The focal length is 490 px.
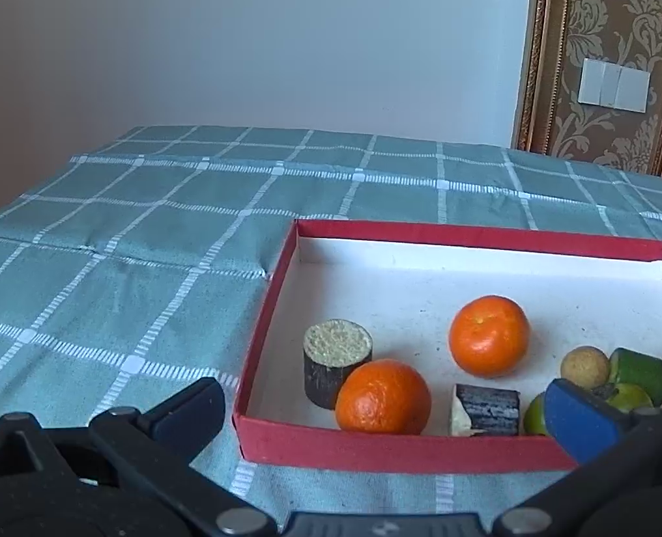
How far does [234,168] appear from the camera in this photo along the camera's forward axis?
0.525 meters

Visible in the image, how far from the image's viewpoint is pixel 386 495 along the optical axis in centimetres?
19.3

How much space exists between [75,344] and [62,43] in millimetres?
726

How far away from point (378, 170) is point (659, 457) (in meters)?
0.473

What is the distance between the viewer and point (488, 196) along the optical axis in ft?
1.570

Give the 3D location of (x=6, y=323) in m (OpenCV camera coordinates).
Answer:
(-0.226, 0.038, 0.280)

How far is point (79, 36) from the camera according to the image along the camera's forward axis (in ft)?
2.369

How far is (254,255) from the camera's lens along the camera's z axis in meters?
0.362

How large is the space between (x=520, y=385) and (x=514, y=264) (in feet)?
0.389

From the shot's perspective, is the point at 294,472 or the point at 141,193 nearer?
the point at 294,472

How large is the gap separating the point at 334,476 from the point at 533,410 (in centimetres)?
9.4

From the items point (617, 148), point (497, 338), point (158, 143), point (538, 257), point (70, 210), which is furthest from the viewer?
point (617, 148)

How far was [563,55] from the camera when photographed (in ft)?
2.397

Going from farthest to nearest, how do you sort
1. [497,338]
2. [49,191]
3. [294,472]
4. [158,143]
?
[158,143]
[49,191]
[497,338]
[294,472]

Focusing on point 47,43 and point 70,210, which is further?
point 47,43

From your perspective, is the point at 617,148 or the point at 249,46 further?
the point at 617,148

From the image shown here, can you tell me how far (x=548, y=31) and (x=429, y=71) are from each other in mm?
226

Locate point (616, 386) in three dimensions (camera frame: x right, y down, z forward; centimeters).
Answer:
(13.6, 5.8, 20.0)

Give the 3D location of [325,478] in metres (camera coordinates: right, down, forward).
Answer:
(-0.004, 0.093, 0.201)

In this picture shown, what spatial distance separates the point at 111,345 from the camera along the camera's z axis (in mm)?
271

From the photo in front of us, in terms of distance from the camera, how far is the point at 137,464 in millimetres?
76

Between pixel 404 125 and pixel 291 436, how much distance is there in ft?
2.441

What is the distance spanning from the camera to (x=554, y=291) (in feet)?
1.045
